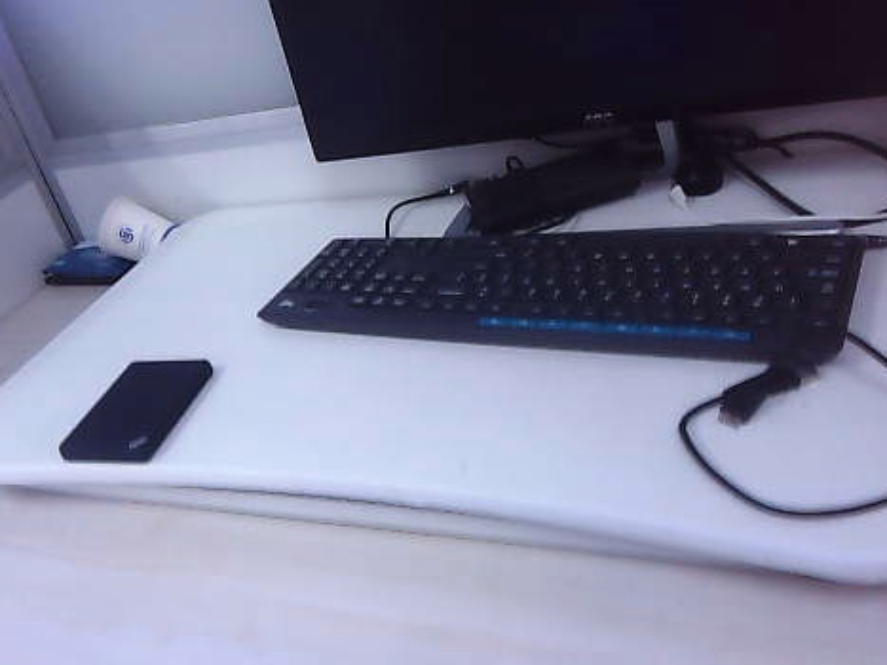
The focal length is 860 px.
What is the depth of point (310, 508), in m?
0.602
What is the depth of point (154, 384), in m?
0.704
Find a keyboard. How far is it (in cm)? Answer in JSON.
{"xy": [764, 297], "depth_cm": 56.1}
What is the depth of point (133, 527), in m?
0.674
